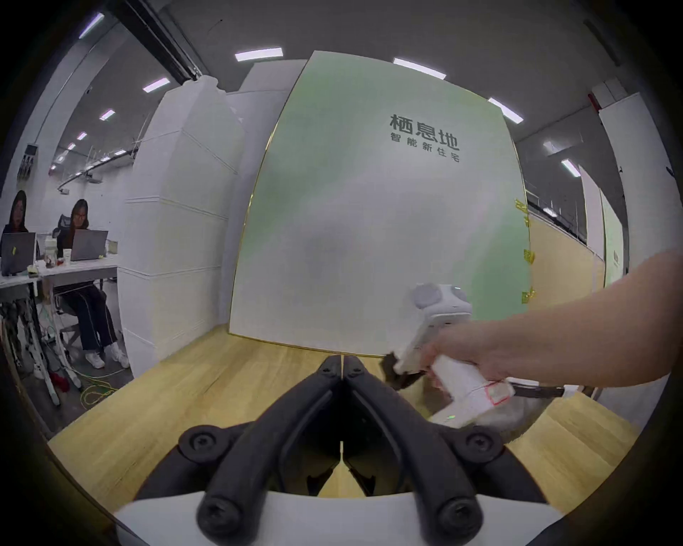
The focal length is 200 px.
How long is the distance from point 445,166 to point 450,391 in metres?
0.753

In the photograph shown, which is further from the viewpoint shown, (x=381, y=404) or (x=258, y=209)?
(x=258, y=209)

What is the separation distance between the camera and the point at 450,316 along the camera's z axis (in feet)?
0.752

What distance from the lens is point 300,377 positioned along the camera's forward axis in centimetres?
41.9

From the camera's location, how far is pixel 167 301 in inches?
13.33

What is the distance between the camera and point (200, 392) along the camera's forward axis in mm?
272

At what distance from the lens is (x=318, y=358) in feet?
1.730

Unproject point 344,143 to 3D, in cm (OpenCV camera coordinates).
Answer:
(1.0, -44.5, 60.1)

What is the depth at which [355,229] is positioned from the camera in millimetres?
591

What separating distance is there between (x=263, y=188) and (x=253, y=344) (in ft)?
1.549

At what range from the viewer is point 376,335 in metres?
0.585

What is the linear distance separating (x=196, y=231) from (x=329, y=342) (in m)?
0.477

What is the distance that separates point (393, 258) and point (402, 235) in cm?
8.0

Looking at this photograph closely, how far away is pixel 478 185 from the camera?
64.4 cm

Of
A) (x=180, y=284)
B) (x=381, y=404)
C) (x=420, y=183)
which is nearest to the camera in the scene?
(x=381, y=404)

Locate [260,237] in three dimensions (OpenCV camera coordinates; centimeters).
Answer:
(-23.9, -10.6, 56.4)

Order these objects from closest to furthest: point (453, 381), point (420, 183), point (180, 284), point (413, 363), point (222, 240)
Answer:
point (453, 381), point (413, 363), point (180, 284), point (222, 240), point (420, 183)

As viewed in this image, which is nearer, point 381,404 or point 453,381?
point 381,404

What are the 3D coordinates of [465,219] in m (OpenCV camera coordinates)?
(0.449, -0.198, 0.628)

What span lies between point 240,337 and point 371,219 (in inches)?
21.22

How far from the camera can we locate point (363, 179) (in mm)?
601

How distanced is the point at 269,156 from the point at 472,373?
2.453ft

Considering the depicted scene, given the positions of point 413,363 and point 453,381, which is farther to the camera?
point 413,363
